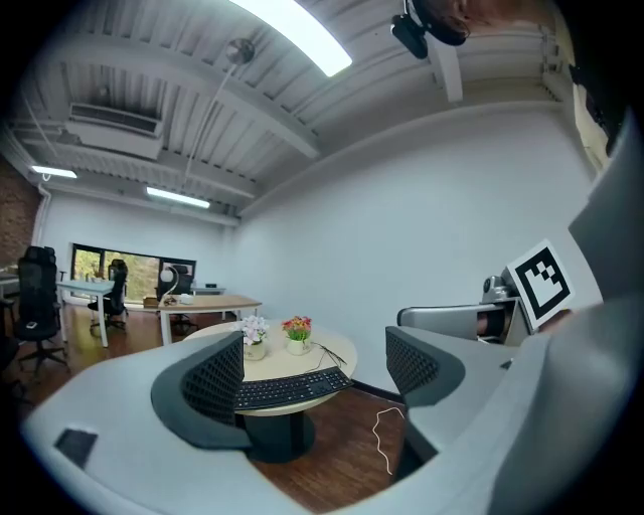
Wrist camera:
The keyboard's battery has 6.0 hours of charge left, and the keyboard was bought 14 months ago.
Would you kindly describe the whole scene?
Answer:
This is a wide, fisheye view of a room with white walls, a white beamed ceiling and a brown floor. A round, light-coloured table holds a black keyboard and two small pots of flowers, with grey and black gripper parts in the foreground. Further back on the left are desks, black chairs and a window, and a black-and-white square marker is on the right.
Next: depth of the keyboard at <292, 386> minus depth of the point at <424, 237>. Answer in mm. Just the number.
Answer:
-706
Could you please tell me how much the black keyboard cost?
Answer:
I'm sorry, but the keyboard's price can't be told from this photo.
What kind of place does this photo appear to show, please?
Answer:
It appears to be an indoor office or workspace.
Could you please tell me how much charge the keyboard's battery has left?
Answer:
6.0 hours of charge.
